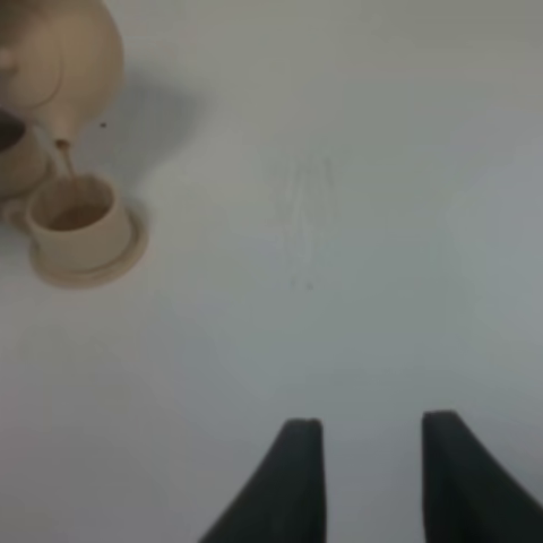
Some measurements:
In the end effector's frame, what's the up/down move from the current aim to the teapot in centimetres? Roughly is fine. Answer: up 4 centimetres
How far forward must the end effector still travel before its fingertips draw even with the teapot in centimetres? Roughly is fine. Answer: 27 centimetres
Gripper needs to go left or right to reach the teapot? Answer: left
